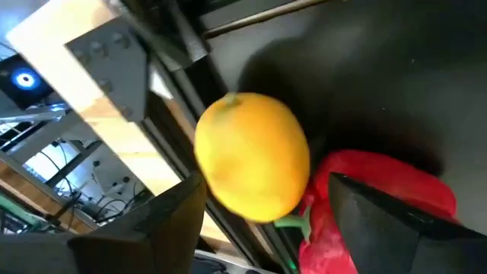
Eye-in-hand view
### After turning the image 90 degrees clockwise, is the lemon located at (253, 155) below or above the red pepper located at (396, 178)?
above

### If this image were projected onto a thin translucent screen, which side of the lemon located at (253, 155) would the red pepper located at (396, 178) seem to be on, right or left, to someone standing beside the projector?
right

